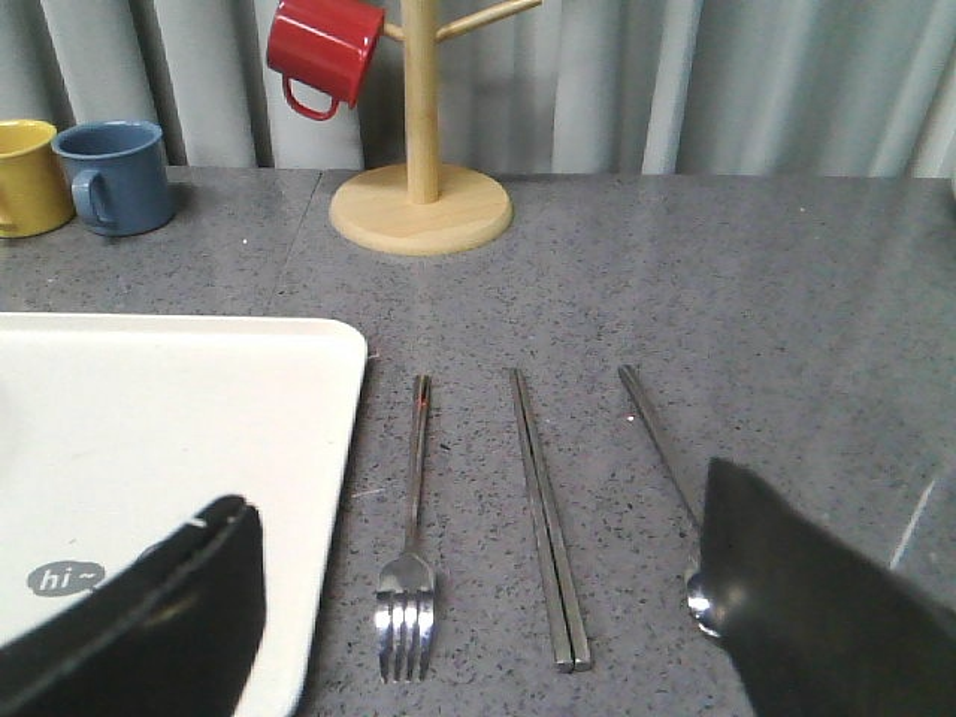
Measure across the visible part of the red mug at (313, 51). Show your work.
Actual span ≈ 6.9 cm
Edge pixels: (269, 35), (364, 70)
Span in pixels = sqrt((364 - 269)^2 + (70 - 35)^2) = 101 px
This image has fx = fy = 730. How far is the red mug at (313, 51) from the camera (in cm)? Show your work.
Depth = focal length * actual span / span in pixels = 730 * 6.9 / 101 = 49.9 cm
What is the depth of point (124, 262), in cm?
53.5
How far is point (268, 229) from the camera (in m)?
0.58
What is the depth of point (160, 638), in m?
0.08
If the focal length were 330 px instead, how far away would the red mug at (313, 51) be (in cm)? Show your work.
Depth = focal length * actual span / span in pixels = 330 * 6.9 / 101 = 22.5 cm
